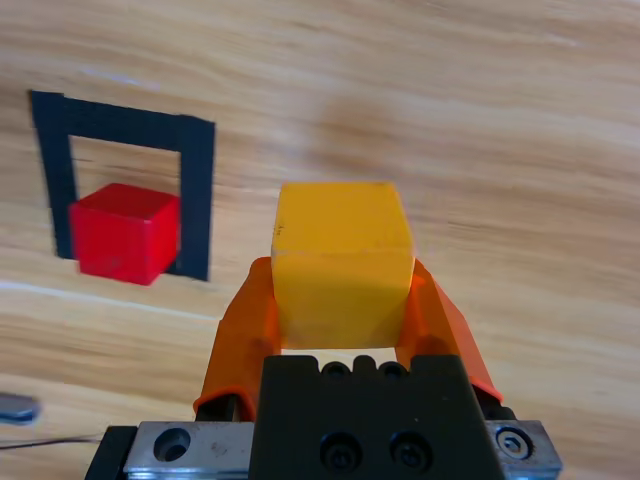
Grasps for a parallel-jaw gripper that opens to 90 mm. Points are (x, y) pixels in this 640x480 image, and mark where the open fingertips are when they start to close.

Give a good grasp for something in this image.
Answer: [[68, 213], [211, 239]]

